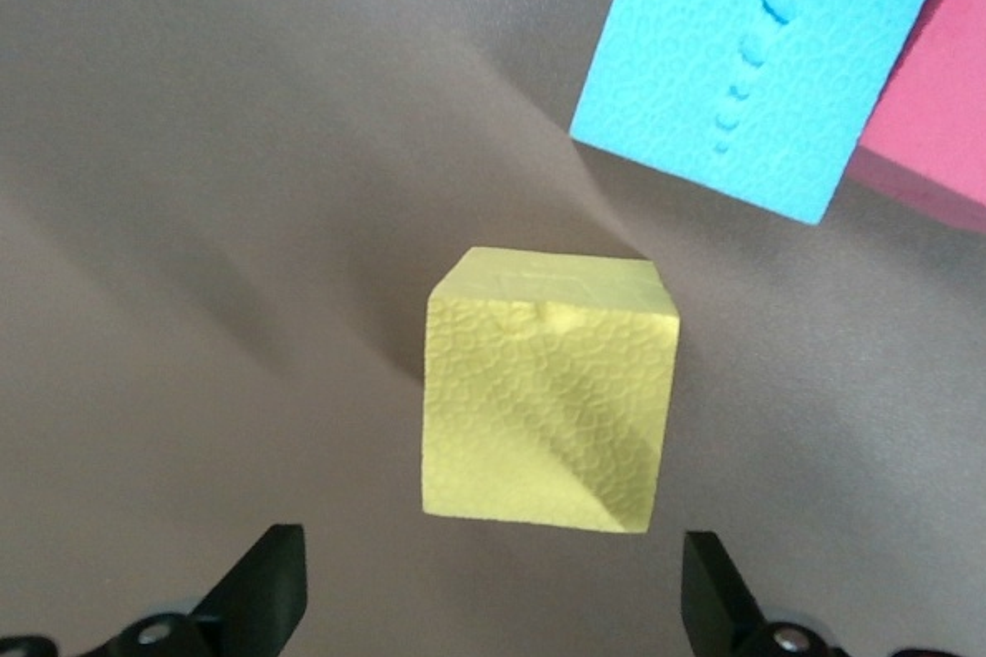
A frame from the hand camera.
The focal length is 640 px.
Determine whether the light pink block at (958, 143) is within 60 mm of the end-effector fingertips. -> no
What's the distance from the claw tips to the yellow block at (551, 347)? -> Measured at the fingertips, my distance to the yellow block at (551, 347) is 59 mm.
